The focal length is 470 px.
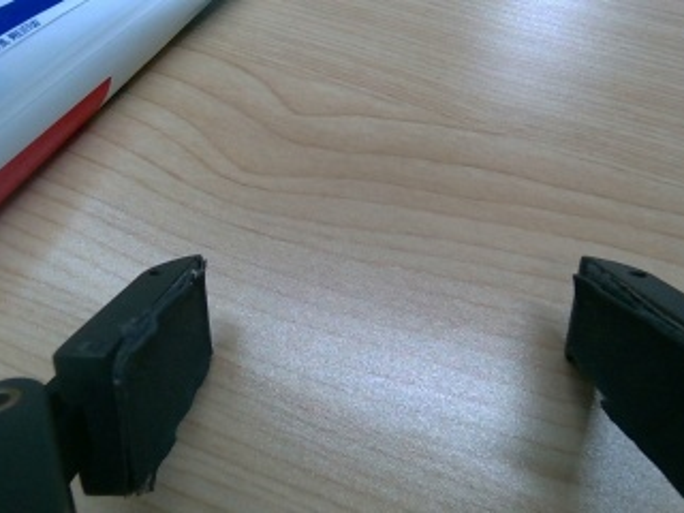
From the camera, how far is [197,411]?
9.8 cm

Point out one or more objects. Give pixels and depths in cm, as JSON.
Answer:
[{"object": "tube", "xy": [5, 73], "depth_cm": 11.2}]

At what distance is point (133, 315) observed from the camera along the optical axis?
6.6cm

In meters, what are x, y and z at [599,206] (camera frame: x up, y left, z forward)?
(0.013, -0.068, 0.121)

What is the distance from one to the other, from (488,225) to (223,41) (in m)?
0.106

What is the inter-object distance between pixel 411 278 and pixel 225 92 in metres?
0.083

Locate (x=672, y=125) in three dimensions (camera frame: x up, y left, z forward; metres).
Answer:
(0.039, -0.097, 0.134)

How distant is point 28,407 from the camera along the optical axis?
55 millimetres

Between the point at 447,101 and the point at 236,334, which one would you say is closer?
the point at 236,334

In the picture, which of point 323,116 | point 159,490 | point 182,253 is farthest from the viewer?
point 323,116

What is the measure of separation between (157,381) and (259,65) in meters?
0.114

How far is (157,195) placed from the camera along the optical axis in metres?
0.125

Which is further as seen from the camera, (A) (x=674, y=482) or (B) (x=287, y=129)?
(B) (x=287, y=129)

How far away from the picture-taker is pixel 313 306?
10.9cm

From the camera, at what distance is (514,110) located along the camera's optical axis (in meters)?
0.138

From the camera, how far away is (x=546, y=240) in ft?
0.382

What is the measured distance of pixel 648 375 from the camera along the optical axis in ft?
0.221

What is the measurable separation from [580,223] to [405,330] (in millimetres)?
55
